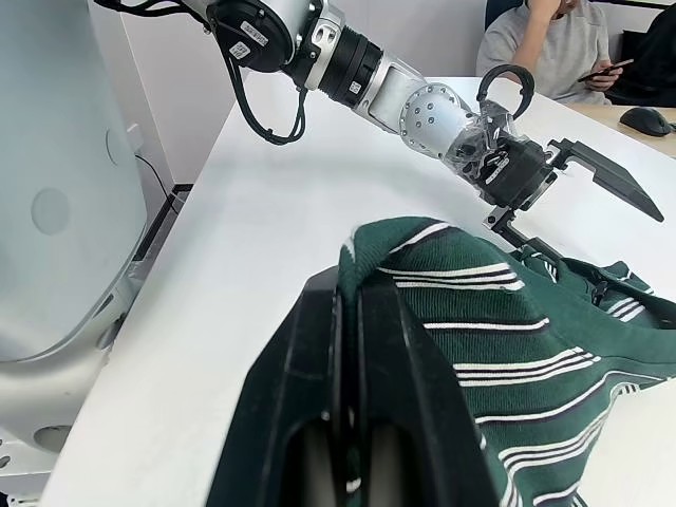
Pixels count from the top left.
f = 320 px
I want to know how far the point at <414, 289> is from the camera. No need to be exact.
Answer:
Around 4 inches.
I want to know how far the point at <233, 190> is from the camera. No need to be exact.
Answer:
Around 16 inches.
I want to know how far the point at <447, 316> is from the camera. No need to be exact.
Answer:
Around 4 inches.
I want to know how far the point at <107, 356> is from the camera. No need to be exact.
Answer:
Around 9 inches.
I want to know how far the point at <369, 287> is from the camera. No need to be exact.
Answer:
Around 3 inches.
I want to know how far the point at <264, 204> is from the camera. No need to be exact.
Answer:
Around 15 inches.
